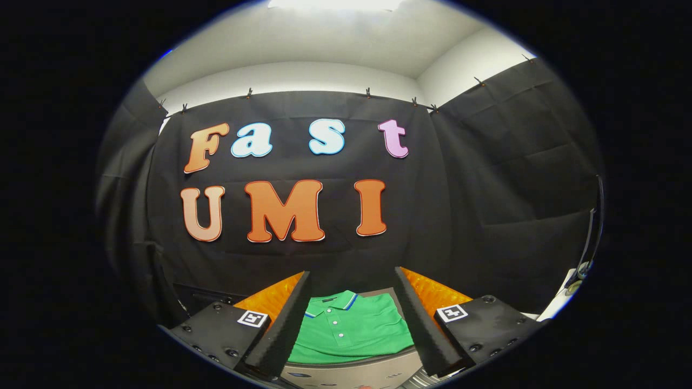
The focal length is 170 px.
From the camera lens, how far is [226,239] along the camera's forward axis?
71.4 cm

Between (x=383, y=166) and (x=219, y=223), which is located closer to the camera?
(x=219, y=223)

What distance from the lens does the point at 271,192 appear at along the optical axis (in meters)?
0.82

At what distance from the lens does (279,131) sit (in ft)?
2.93

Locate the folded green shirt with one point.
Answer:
(351,329)

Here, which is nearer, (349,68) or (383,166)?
(383,166)

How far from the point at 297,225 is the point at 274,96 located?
100.3cm

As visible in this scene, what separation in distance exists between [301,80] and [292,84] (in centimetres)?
12.1

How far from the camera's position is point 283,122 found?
909 mm

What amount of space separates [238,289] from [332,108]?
1379 mm

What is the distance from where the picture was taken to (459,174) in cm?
96.0

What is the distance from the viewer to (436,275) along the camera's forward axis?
92.6cm

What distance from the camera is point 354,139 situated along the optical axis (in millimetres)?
976

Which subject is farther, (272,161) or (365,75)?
(365,75)

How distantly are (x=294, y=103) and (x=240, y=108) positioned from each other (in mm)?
400

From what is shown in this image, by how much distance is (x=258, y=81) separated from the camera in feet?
3.51

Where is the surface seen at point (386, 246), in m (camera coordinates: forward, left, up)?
(0.901, -0.195, -0.306)

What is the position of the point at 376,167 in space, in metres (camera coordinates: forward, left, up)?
(0.966, -0.141, 0.194)
